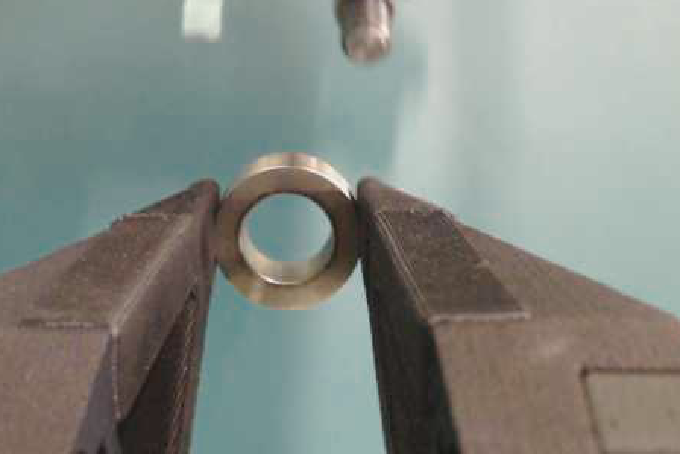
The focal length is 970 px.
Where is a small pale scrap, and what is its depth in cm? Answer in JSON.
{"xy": [201, 5], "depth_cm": 30.6}
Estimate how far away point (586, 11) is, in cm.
33.0
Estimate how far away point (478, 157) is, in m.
0.297
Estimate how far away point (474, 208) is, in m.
0.288
